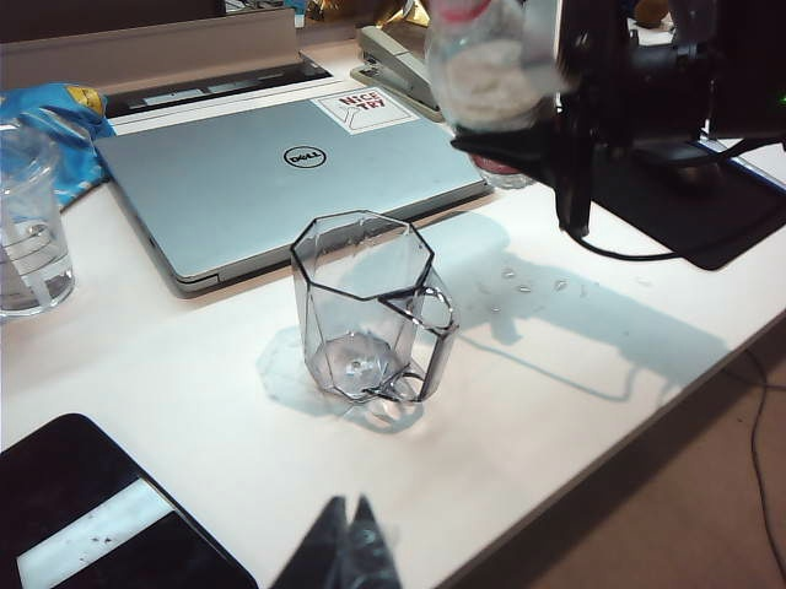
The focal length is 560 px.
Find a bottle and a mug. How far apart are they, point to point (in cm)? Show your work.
Bottle: at (486, 66), depth ~ 31.1 cm
Mug: at (367, 306), depth ~ 29.3 cm
Offset in the image plane ~ 14.8 cm
Depth offset = 31.1 - 29.3 = 1.8 cm
Total distance = sqrt(offset in the image plane**2 + depth offset**2) = sqrt(14.8**2 + 1.8**2) = 14.9 cm
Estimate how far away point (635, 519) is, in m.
1.170
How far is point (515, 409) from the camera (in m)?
0.372
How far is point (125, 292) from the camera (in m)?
0.415
